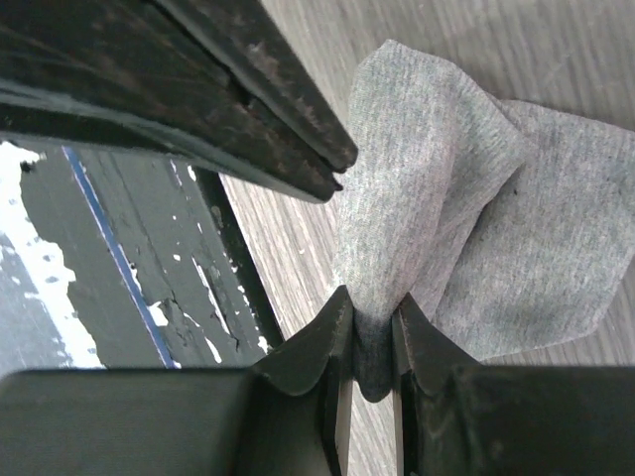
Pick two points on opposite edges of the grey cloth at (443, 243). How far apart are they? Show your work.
Actual size ≈ 9.7 cm
Opposite edges: (338, 205), (609, 303)
Apparent size = √((609 − 338)² + (303 − 205)²) = 288 px
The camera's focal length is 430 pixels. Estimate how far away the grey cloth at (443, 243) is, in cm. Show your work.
Distance = focal length × actual size ÷ apparent size = 430 × 9.7 ÷ 288 = 14.5 cm
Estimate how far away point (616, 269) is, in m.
0.141
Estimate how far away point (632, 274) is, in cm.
14.5
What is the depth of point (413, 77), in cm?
12.8
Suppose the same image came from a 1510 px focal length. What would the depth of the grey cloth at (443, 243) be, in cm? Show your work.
Distance = focal length × actual size ÷ apparent size = 1510 × 9.7 ÷ 288 = 50.9 cm
